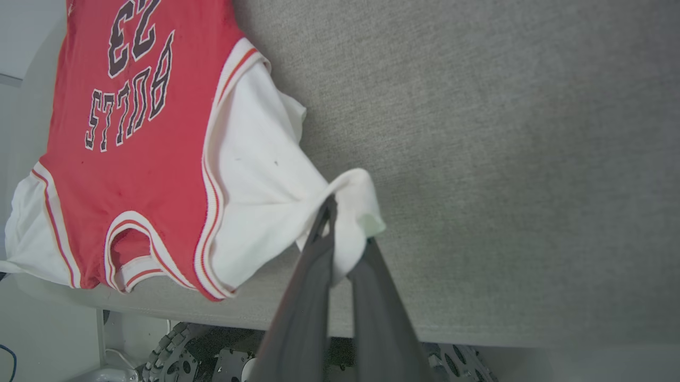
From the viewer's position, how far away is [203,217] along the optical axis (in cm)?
17.0

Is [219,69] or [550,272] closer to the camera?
[550,272]

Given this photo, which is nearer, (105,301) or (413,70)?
(413,70)

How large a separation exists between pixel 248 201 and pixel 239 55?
0.087 m

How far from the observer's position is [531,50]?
11.3cm

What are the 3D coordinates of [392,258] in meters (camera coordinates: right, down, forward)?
(0.029, 0.039, 0.141)

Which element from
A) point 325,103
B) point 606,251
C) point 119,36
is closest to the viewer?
point 606,251

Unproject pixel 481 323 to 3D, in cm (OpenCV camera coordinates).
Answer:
(7.0, 6.8, 12.5)

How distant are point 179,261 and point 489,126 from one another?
0.208 meters

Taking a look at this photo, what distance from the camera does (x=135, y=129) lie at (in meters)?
0.217

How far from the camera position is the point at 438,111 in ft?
0.427

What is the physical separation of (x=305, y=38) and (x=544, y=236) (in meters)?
0.167

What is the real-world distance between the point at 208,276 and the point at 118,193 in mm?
153

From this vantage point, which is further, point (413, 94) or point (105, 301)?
point (105, 301)

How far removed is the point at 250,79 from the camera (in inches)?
5.77

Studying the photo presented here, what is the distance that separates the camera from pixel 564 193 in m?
0.110

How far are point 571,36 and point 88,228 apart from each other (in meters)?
0.408

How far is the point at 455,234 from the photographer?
0.129 metres

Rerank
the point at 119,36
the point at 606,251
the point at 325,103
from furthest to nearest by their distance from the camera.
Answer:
the point at 119,36 > the point at 325,103 > the point at 606,251

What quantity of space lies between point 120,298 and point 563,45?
1.356 feet

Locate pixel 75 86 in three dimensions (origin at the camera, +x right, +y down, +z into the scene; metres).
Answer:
(-0.315, -0.120, 0.293)

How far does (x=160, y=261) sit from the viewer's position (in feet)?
0.629

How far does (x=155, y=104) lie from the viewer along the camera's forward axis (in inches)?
8.02
